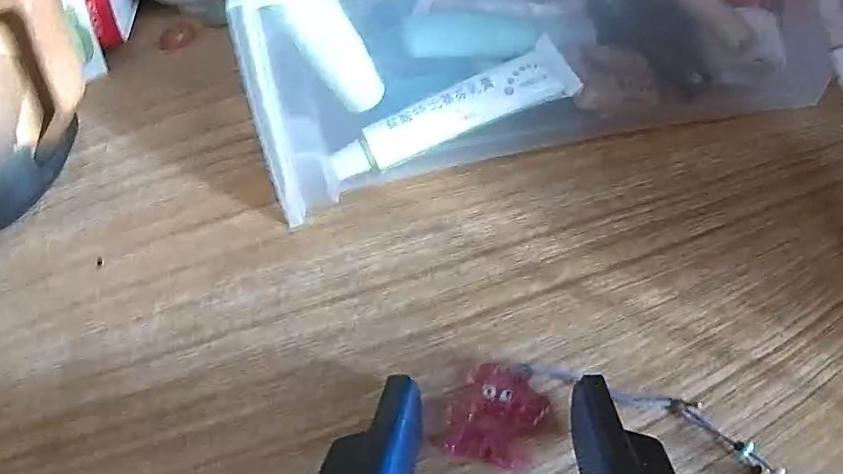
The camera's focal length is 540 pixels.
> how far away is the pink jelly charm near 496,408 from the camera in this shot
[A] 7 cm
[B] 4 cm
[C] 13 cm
[C]
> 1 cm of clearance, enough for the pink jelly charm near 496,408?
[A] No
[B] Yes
[A]
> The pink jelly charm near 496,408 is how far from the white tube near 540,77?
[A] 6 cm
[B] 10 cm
[B]
